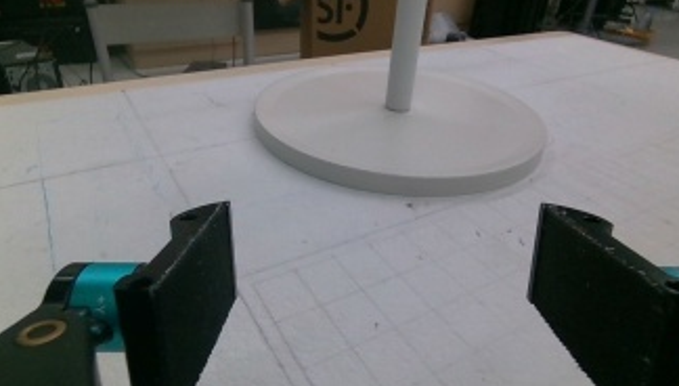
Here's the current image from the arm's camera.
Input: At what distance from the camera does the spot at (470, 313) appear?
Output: 18.3 centimeters.
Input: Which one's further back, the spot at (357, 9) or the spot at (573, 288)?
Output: The spot at (357, 9).
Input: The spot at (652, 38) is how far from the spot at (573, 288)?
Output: 400.9 centimeters.
